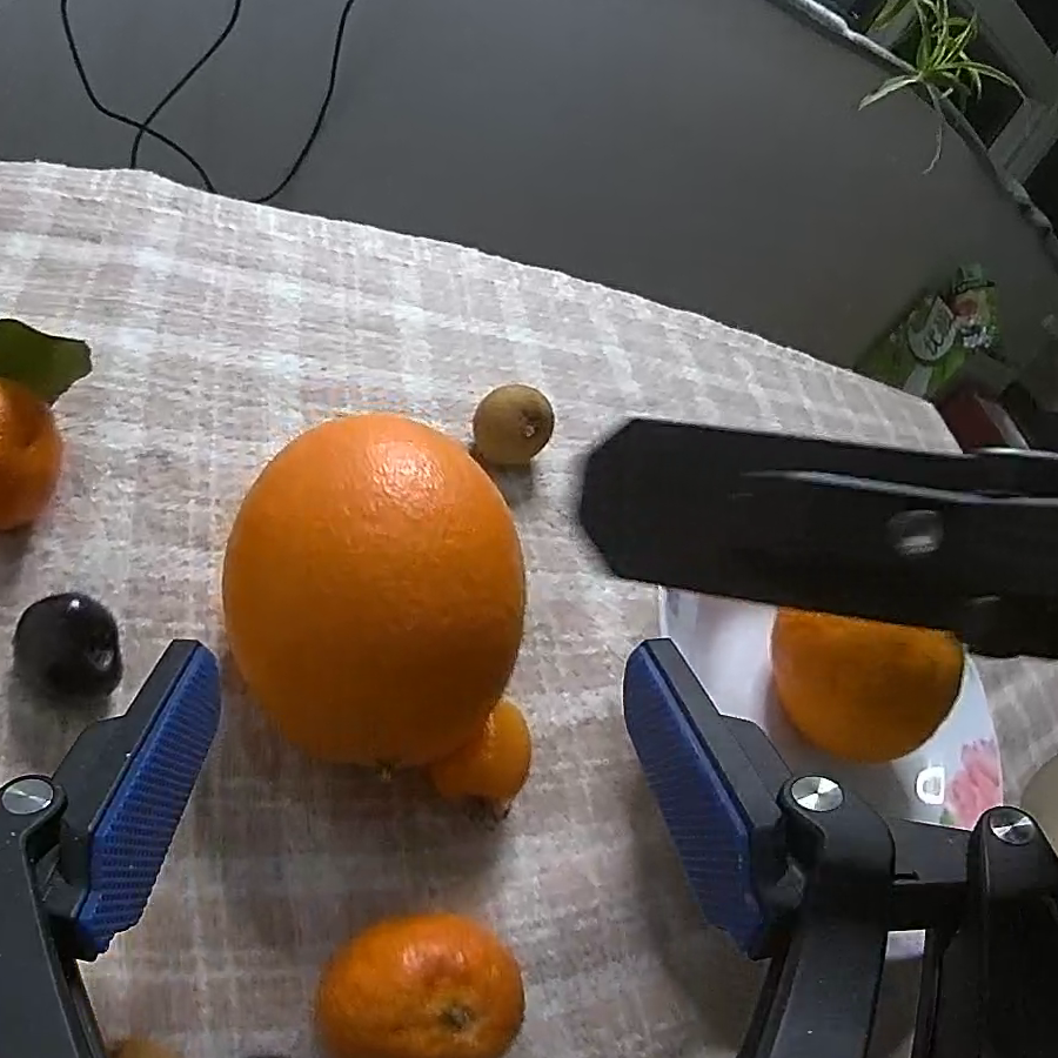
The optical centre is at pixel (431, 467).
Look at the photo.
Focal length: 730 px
Prompt: x, y, z in m of the green leaf relative to the camera (x right, y down, z forward)?
Response: (-0.095, -0.025, 0.155)

Prompt: Tell me the coordinates of the dark plum in the camera's frame of reference, where the axes are x right, y down, z forward, in m.
Response: (-0.074, 0.038, 0.135)

Prompt: What is the camera-relative position of the mandarin, in m, with the axes x right, y down, z forward?
Response: (-0.001, 0.093, 0.101)

